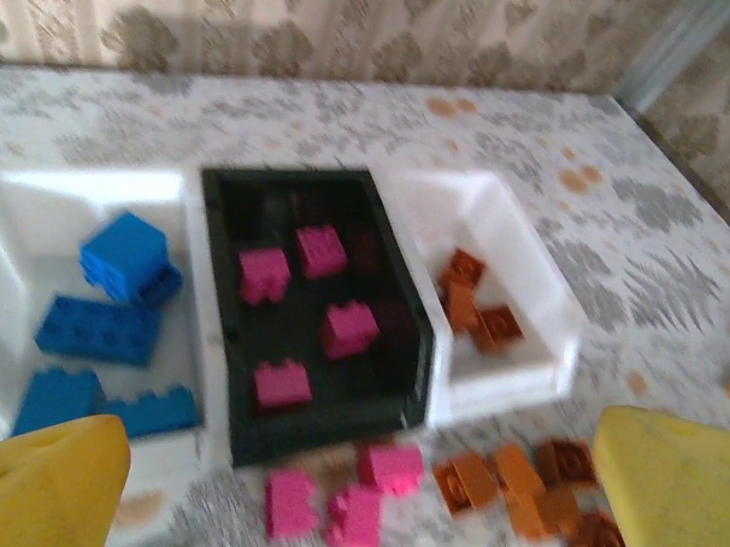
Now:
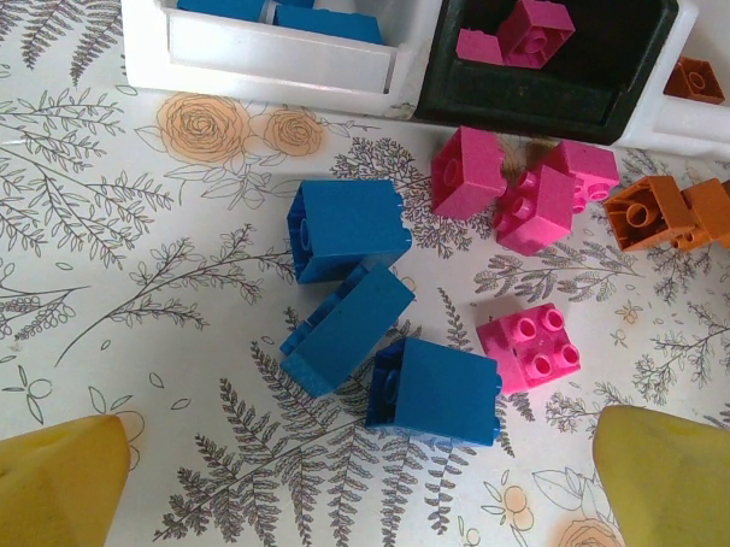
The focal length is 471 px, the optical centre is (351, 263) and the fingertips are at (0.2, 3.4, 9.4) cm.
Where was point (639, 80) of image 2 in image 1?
[419, 390]
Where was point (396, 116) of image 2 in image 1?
[217, 471]
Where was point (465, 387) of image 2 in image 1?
out of view
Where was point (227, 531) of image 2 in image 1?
out of view
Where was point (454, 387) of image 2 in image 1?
out of view
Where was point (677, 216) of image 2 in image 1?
[481, 493]
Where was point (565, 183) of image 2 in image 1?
[371, 499]
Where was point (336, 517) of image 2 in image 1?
out of view
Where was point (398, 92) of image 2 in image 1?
[208, 464]
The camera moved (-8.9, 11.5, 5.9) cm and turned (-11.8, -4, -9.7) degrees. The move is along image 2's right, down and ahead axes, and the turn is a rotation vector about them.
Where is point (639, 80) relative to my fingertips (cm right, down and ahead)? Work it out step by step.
Same point in image 1: (419, 390)
Lens distortion: small
Without the rotation = (419, 390) rotated by (11.8, 4, 9.7) degrees = (436, 303)
Shift in y = 303 - 80 = 223 px
Pixels from centre = 303 - 263 = 40 px
Depth = (focal length * move down - pixels from centre * move ahead) / shift = (471 * 11.5 - 40 * 5.9) / 223 = (5416.5 - 236) / 223 = 5180.5 / 223 = 23.2 cm
Right of the camera ~ 14.4 cm
Down from the camera ~ -9.2 cm
Offset = (right, down, depth) - fingertips = (14.4, -9.2, 23.2) - (0.2, 3.4, 9.4) = (14.2, -12.6, 13.8) cm
Would the fingertips close on that exact spot? no
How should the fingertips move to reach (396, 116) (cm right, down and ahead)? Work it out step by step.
Same point in image 1: (217, 471)
Lens distortion: small
Without the rotation = (217, 471) rotated by (11.8, 4, 9.7) degrees = (236, 341)
Shift in y = 341 - 116 = 225 px
Pixels from centre = 341 - 263 = 78 px
Depth = (focal length * move down - pixels from centre * move ahead) / shift = (471 * 11.5 - 78 * 5.9) / 225 = (5416.5 - 460.2) / 225 = 4956.3 / 225 = 22.0 cm
Right of the camera = (x - centre x) * depth / focal length = (396 - 351) * 22.0 / 471 = 2.1 cm
Down from the camera = (y - centre y) * depth / focal length = (116 - 263) * 22.0 / 471 = -6.9 cm
Offset = (right, down, depth) - fingertips = (2.1, -6.9, 22.0) - (0.2, 3.4, 9.4) = (1.9, -10.3, 12.6) cm
Would the fingertips close on that exact spot? no
